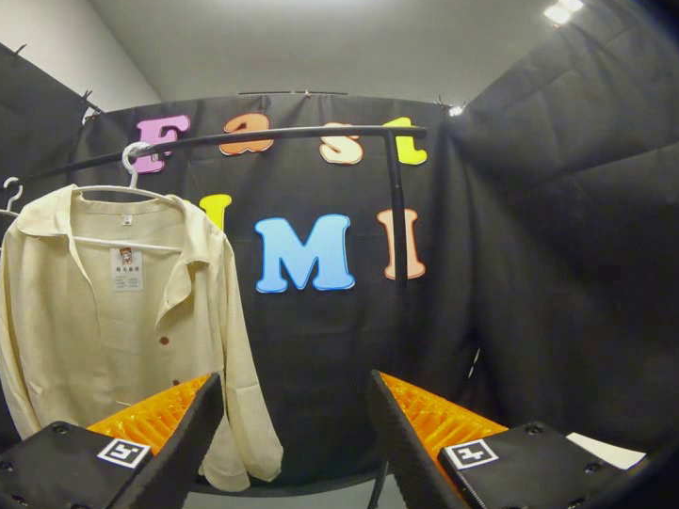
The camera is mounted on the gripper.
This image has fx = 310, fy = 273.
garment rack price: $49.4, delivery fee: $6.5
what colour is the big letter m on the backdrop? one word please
blue

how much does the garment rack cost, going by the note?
$49.4

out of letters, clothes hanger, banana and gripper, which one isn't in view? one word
banana

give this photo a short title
shirt hanging on a rack

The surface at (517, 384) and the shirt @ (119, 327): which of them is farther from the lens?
The surface at (517, 384).

